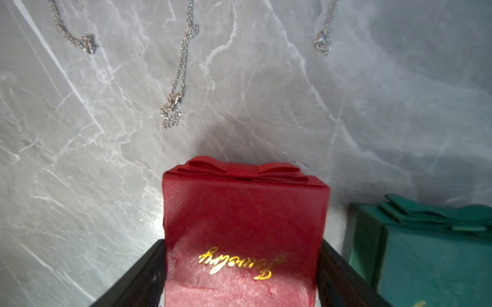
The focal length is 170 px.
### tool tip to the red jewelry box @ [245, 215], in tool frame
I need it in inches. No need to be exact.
It's 0 in right, 1 in up and 0 in back.

